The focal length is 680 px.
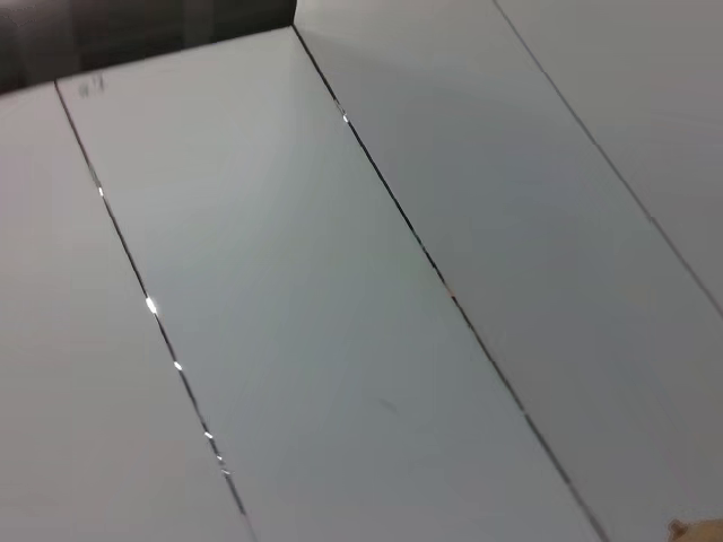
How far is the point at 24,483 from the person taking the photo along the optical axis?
0.807 metres

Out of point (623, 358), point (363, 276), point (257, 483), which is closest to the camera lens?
point (623, 358)

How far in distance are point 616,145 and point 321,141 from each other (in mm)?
533

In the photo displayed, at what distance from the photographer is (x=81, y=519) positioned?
2.629ft

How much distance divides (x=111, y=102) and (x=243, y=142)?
0.207 meters

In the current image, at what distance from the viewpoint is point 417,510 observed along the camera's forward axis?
872mm

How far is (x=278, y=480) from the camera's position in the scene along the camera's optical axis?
33.77 inches

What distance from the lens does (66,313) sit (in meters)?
0.900

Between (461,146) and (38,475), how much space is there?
654 millimetres

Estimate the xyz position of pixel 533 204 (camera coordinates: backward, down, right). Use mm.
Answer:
(-804, -79, 193)

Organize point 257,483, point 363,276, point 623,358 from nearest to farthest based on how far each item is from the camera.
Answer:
1. point 623,358
2. point 257,483
3. point 363,276

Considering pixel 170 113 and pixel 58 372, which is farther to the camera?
pixel 170 113

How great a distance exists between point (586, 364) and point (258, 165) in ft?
1.851

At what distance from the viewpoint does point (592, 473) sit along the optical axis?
0.877 meters

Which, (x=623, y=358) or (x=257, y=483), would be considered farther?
(x=257, y=483)

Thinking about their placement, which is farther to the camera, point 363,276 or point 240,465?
point 363,276

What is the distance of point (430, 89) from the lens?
910 mm

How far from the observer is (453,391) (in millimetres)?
951

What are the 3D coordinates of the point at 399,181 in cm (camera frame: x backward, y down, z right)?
(-104.7, -14.0, 4.6)

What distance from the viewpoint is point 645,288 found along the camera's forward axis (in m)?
0.698

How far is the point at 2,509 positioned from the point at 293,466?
0.335 meters

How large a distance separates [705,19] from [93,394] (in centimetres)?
77.7

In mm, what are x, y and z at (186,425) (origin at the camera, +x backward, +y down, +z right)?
(-867, 193, -230)
